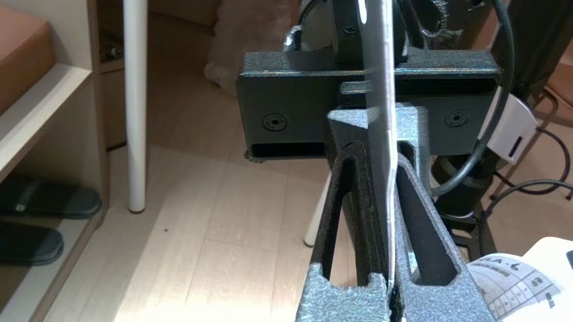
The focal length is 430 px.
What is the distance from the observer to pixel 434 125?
18.6 cm

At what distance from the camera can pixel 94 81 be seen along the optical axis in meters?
0.87

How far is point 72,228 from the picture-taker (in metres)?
0.99

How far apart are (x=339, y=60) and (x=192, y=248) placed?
99.1 cm

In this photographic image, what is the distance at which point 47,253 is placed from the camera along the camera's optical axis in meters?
0.91

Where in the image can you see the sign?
(382, 96)

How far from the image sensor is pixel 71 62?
0.84m

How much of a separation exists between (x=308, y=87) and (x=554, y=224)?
1.68 m

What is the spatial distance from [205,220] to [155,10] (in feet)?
3.65

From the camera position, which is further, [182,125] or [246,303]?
[182,125]

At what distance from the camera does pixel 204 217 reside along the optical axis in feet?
3.88

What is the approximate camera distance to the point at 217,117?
59.19 inches

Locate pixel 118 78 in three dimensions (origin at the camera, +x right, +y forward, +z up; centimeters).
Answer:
(-42.4, 115.1, 21.1)

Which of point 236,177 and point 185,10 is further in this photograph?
point 185,10

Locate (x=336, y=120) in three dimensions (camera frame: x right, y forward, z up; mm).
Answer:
(20, 163, 15)

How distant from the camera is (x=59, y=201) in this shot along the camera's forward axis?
0.99m

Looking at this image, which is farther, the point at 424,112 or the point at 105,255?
the point at 105,255

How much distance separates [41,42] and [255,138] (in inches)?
28.37
